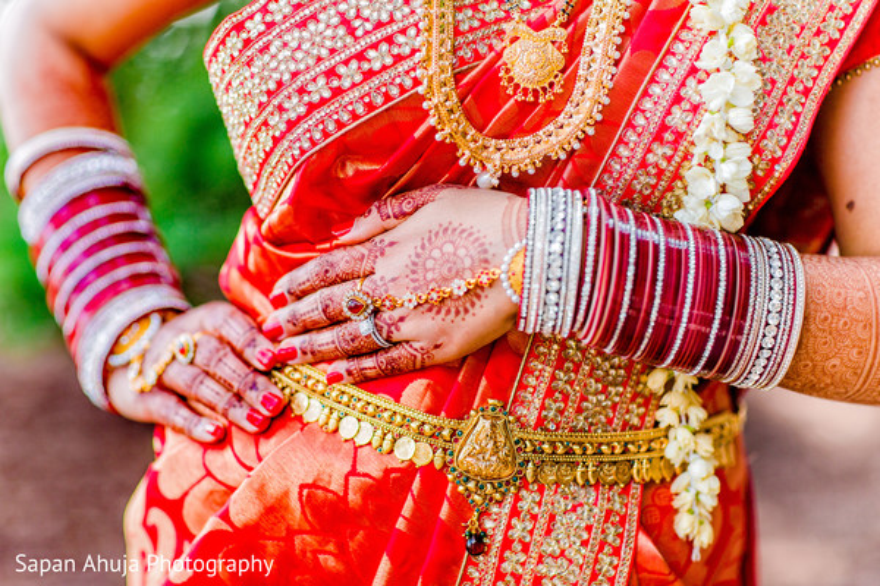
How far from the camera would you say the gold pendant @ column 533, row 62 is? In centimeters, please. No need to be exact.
55
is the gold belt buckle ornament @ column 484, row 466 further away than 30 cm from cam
Yep.
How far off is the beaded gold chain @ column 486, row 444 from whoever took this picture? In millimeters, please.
561
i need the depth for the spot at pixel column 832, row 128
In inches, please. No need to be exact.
22
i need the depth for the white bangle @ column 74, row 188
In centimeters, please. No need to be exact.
66
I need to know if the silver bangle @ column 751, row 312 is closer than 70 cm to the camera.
Yep.
